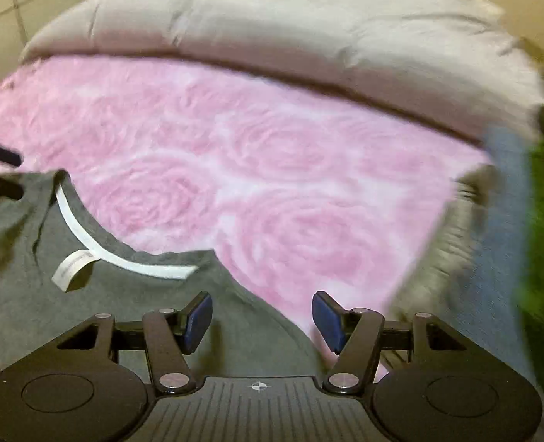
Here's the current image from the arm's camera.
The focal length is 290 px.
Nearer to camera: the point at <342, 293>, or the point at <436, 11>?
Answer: point at <342, 293>
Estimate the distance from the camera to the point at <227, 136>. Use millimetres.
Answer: 302
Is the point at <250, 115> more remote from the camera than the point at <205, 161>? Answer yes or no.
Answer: yes
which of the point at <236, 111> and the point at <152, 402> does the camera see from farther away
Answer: point at <236, 111>
